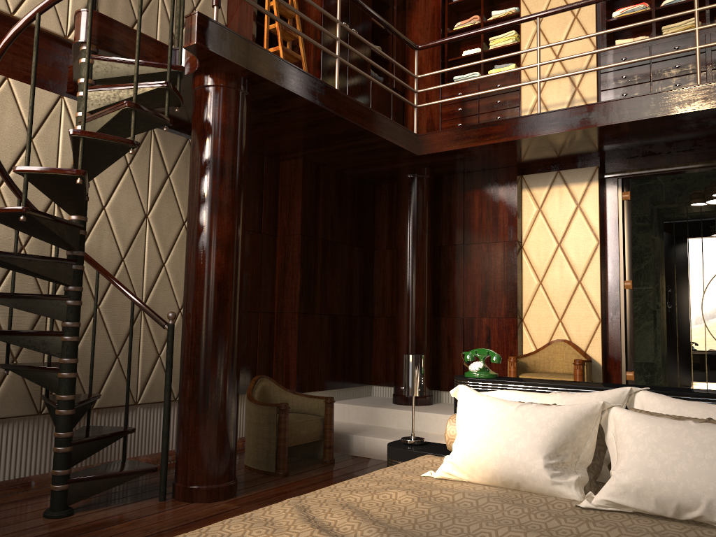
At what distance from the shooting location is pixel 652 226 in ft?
19.6

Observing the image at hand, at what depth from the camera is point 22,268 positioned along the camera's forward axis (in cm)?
271

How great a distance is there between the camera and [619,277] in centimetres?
469

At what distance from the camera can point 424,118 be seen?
566 centimetres

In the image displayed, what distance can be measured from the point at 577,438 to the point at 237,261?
198 centimetres

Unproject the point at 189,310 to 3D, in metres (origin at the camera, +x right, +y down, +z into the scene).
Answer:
(-0.86, 0.22, 3.18)

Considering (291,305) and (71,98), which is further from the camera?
(291,305)

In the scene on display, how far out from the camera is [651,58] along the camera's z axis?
3.90 meters

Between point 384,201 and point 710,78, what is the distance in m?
2.69

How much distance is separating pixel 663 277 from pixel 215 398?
4.83 metres

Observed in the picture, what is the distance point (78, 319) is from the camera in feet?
9.51

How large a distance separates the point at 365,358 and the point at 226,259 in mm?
2533

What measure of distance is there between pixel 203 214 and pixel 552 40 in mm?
3355

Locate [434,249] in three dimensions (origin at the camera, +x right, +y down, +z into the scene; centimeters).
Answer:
(66, -17, 532)

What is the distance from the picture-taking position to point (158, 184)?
13.2ft

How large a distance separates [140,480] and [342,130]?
250 centimetres

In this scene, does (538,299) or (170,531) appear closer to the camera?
(170,531)

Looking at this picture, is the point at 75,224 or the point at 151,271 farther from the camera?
the point at 151,271

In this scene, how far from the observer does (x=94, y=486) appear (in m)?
2.90

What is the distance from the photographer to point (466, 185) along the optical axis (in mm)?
5211

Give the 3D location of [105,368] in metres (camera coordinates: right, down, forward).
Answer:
(-1.48, 0.59, 3.65)

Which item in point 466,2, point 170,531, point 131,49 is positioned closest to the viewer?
point 170,531

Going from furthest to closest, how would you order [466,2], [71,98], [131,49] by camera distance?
[466,2], [71,98], [131,49]
